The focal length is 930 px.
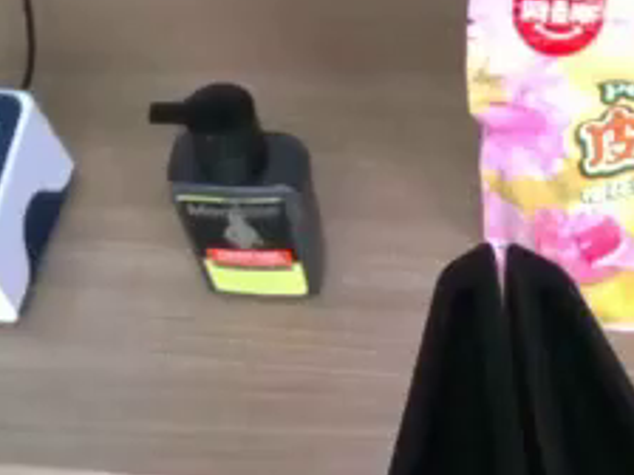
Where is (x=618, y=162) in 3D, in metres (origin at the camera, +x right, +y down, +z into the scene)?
(0.143, -0.035, 0.429)

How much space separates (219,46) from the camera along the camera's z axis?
650 mm

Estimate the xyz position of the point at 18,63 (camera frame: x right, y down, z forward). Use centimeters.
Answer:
(-19.5, -11.4, 65.4)

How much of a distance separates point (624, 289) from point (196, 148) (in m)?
0.234

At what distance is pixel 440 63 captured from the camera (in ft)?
2.067

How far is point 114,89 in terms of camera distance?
63.4cm

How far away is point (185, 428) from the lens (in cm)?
48.7

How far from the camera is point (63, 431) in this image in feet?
1.614

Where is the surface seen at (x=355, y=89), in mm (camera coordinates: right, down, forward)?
(27, -96, 621)

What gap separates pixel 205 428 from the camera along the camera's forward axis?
0.486m

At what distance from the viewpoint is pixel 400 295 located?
526mm

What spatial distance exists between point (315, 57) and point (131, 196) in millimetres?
158

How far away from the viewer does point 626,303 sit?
19.42 inches

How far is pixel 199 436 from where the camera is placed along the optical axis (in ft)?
1.588

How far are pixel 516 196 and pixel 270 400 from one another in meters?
0.168

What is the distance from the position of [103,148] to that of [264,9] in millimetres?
155

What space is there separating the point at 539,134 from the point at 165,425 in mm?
242

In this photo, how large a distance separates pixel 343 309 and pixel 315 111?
0.494ft
